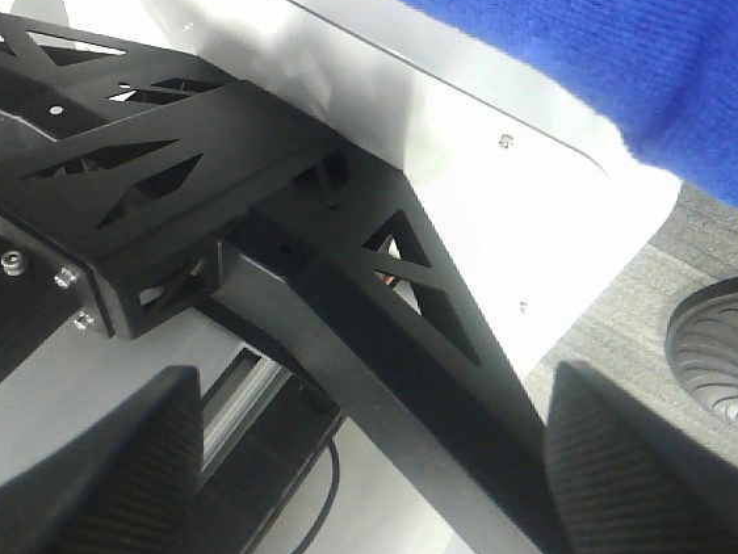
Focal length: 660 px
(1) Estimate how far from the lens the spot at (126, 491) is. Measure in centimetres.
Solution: Looks like 8.9 centimetres.
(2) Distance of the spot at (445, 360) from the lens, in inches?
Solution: The depth is 11.5 inches.
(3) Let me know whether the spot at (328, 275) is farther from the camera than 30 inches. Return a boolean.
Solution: False
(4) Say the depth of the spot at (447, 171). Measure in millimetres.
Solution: Maybe 395 millimetres.
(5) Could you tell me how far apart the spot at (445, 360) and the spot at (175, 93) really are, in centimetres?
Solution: Estimated: 22.4 centimetres.
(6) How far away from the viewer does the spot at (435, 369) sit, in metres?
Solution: I'd estimate 0.287 metres.
